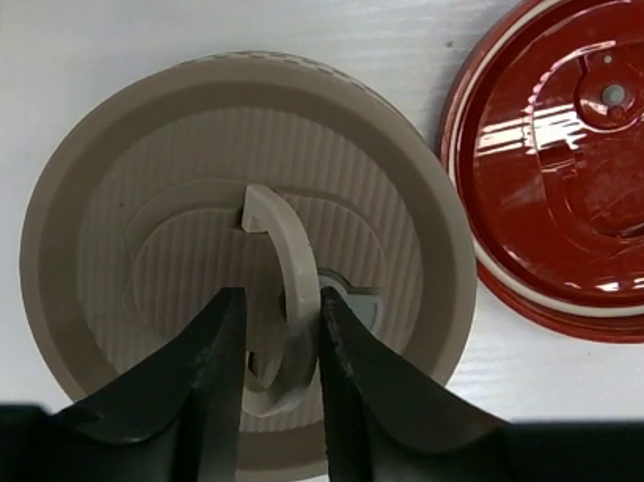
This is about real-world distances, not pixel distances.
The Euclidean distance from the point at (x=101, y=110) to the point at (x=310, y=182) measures 5.3 cm.
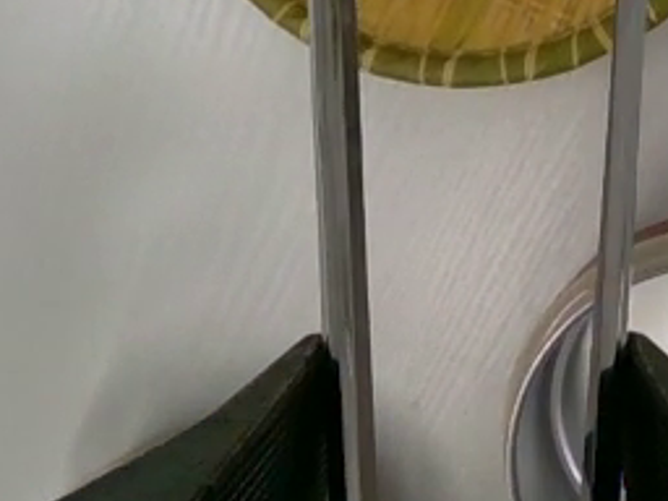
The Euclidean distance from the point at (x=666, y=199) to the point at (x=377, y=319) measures 9.6 cm.
